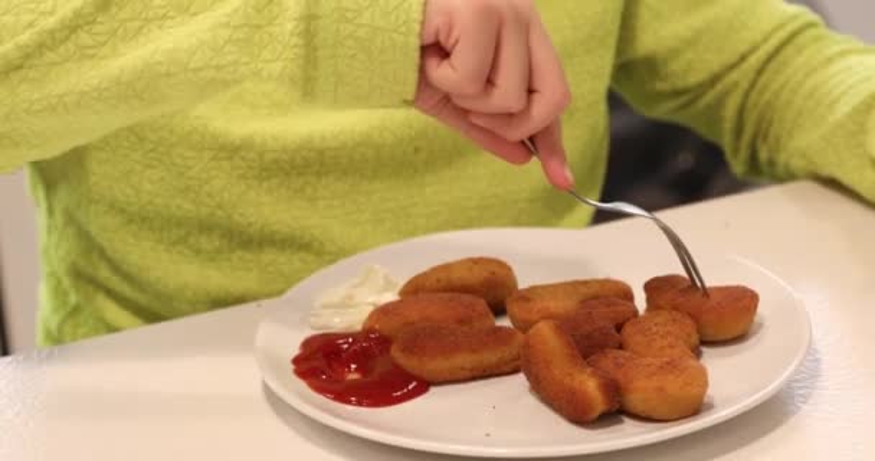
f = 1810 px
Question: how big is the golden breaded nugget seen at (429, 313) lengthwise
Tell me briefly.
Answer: around 5.9 cm

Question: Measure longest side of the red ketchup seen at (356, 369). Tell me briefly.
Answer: I make the red ketchup seen at (356, 369) about 6.2 cm.

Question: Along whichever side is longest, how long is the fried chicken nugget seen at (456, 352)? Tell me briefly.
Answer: close to 5.8 cm

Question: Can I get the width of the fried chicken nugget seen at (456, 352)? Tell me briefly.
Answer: Probably around 2.4 cm.

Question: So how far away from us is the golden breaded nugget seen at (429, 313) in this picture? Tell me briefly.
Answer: 86.3 cm or so.

